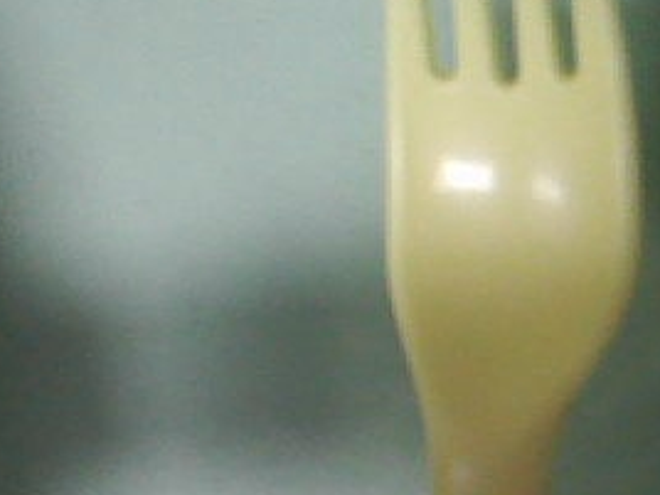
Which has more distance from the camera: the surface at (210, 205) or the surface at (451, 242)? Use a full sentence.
Of the surface at (451, 242) and the surface at (210, 205), the one sitting further away is the surface at (210, 205).
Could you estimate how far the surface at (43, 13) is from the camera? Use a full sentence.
From the lens, the surface at (43, 13) is about 14.1 cm away.
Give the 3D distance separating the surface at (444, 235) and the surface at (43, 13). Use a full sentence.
The vector from the surface at (444, 235) to the surface at (43, 13) has a length of 5.8 cm.
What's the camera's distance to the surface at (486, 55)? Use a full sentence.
In this image, the depth of the surface at (486, 55) is roughly 10.9 cm.
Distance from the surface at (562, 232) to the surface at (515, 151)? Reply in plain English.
Straight-line distance, the surface at (515, 151) to the surface at (562, 232): 0.8 cm.
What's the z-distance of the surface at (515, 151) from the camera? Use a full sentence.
Seen from the camera, the surface at (515, 151) lies at a depth of 10.8 cm.
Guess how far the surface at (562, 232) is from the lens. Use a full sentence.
The range from the camera to the surface at (562, 232) is 10.8 cm.
